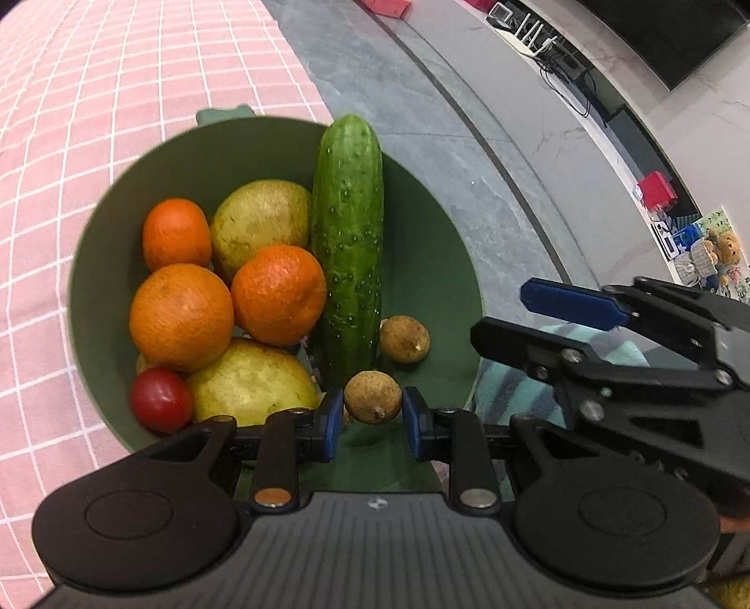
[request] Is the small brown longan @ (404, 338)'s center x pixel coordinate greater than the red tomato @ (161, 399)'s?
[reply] yes
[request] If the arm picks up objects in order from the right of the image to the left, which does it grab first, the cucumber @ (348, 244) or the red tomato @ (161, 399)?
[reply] the cucumber
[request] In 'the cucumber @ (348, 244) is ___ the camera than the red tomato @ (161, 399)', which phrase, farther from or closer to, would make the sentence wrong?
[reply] closer to
